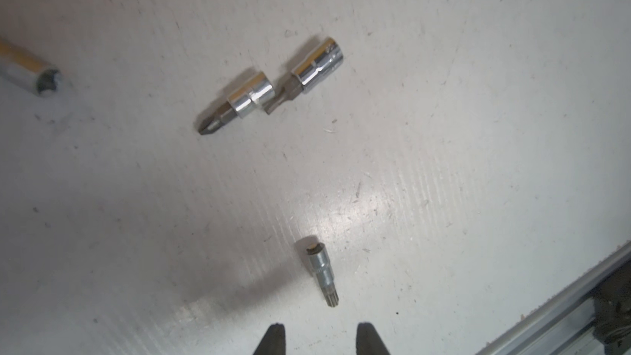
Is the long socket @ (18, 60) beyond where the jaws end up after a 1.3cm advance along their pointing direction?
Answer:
yes
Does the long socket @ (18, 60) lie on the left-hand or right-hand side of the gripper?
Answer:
Left, judging by the image.
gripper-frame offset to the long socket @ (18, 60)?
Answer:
Move 8.8cm to the left, 8.3cm up and 2.5cm forward.
